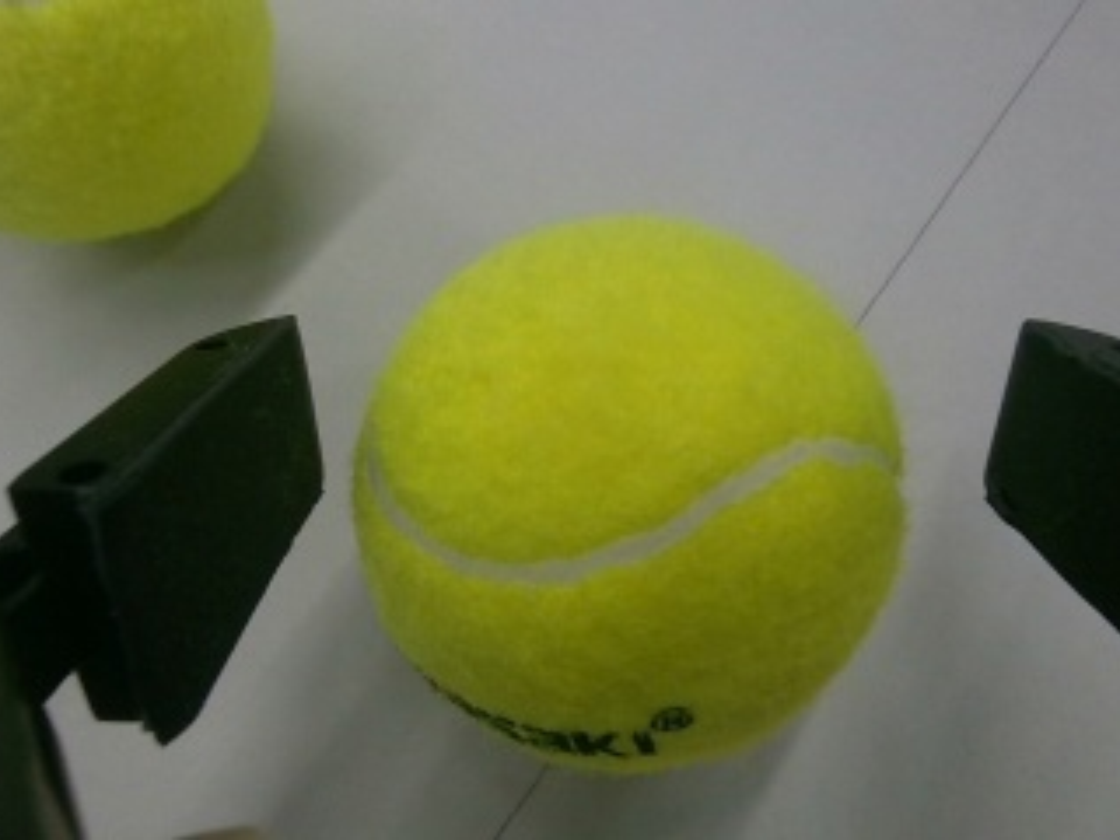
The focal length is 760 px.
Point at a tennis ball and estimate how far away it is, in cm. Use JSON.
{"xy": [628, 502], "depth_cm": 6.6}
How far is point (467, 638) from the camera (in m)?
0.072
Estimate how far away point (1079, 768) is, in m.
0.120
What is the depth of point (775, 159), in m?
0.152
